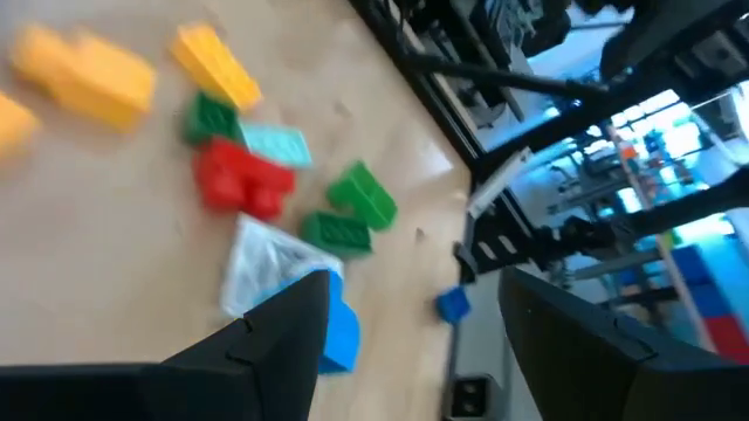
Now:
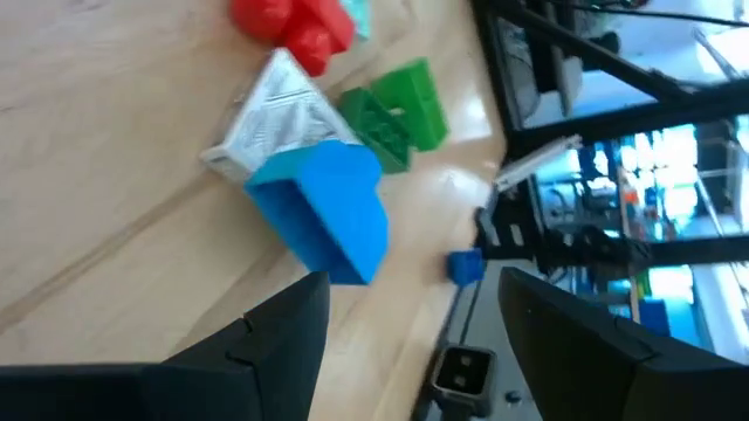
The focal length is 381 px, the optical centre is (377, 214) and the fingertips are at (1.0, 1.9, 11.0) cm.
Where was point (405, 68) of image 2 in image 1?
[346, 173]
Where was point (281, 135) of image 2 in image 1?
[261, 277]
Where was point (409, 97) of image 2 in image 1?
[354, 196]
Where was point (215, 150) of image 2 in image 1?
[218, 311]
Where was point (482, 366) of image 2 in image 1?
[482, 391]
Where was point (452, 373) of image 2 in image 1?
[461, 403]
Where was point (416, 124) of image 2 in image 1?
[367, 213]
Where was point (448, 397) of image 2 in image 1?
out of view
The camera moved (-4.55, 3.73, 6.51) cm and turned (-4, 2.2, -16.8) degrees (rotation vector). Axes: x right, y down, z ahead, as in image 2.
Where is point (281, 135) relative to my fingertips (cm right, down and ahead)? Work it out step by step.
Match in image 1: (261, 277)
Lens distortion: small
Without the rotation = (261, 277) rotated by (4, -2.2, 16.8) degrees = (236, 212)
Shift in y = 212 - 135 = 77 px
Pixels from centre = 212 - 214 = -2 px
Depth = (focal length * move down - pixels from centre * move ahead) / shift = (381 * 3.73 - (-2) * 6.51) / 77 = (1421.13 - (-13.02)) / 77 = 1434.15 / 77 = 18.6 cm
Right of the camera = (x - centre x) * depth / focal length = (281 - 377) * 18.6 / 381 = -4.7 cm
Down from the camera = (y - centre y) * depth / focal length = (135 - 214) * 18.6 / 381 = -3.9 cm
Offset = (right, down, depth) - fingertips = (-4.7, -3.9, 18.6) - (1.0, 1.9, 11.0) = (-5.7, -5.8, 7.6) cm
Would the fingertips close on that exact spot? no
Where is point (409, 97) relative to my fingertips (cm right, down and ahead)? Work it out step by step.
Match in image 1: (354, 196)
Lens distortion: small
Without the rotation = (354, 196) rotated by (4, -2.2, 16.8) degrees = (349, 161)
Shift in y = 161 - 97 = 64 px
Pixels from centre = 161 - 214 = -53 px
Depth = (focal length * move down - pixels from centre * move ahead) / shift = (381 * 3.73 - (-53) * 6.51) / 64 = (1421.13 - (-345.03)) / 64 = 1766.16 / 64 = 27.6 cm
Right of the camera = (x - centre x) * depth / focal length = (409 - 377) * 27.6 / 381 = 2.3 cm
Down from the camera = (y - centre y) * depth / focal length = (97 - 214) * 27.6 / 381 = -8.5 cm
Offset = (right, down, depth) - fingertips = (2.3, -8.5, 27.6) - (1.0, 1.9, 11.0) = (1.3, -10.4, 16.6) cm
Would the fingertips close on that exact spot? no
